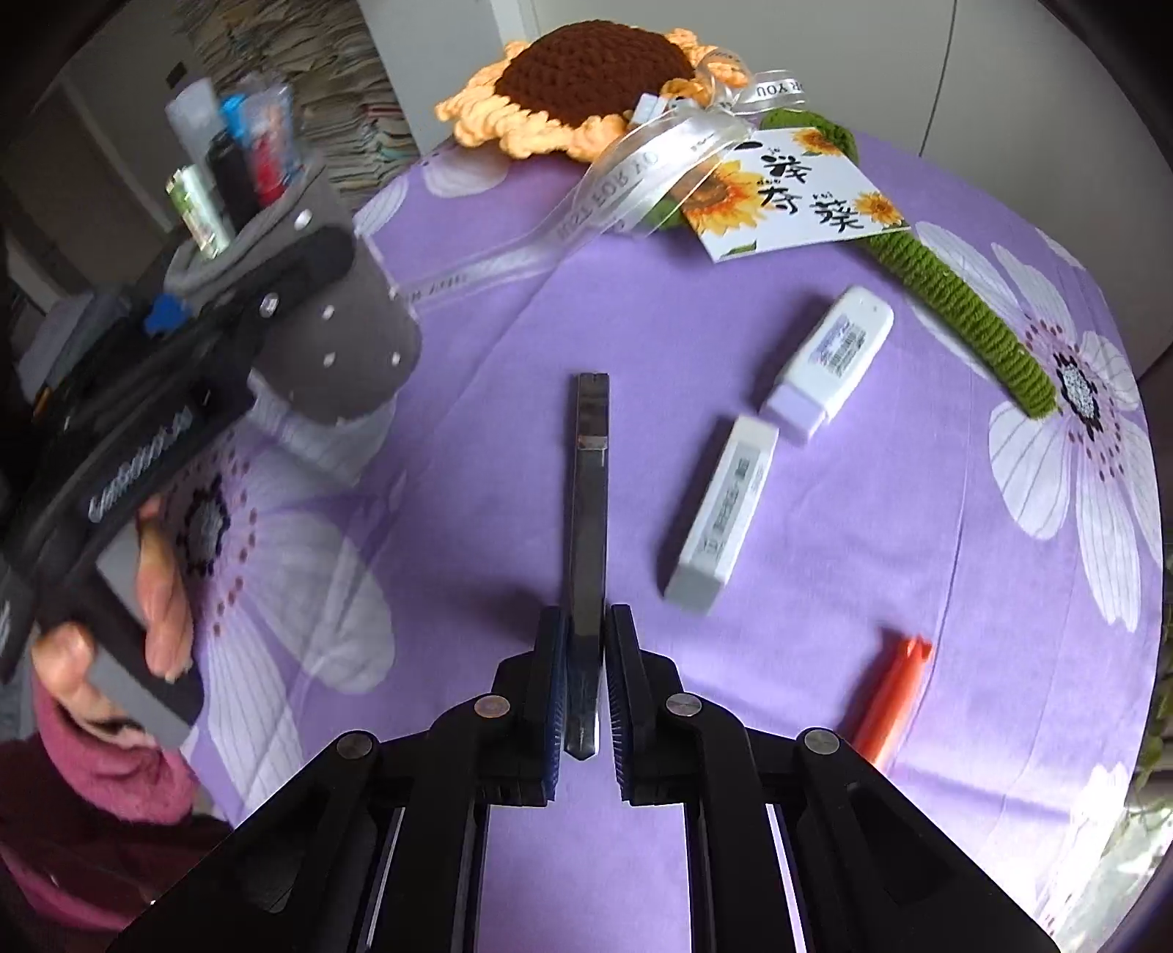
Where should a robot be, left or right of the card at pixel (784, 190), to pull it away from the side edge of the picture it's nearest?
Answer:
Left.
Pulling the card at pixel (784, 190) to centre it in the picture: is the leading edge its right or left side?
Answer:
Left.
